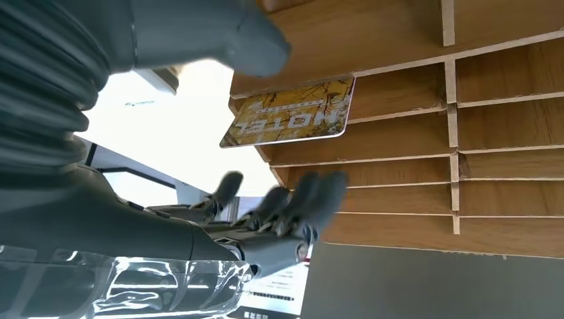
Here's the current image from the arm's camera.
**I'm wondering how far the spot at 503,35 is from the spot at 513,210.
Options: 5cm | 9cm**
9cm

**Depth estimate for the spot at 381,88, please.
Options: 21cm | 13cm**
13cm

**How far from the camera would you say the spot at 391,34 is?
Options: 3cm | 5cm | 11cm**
11cm

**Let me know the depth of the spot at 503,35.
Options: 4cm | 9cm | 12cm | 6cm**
9cm

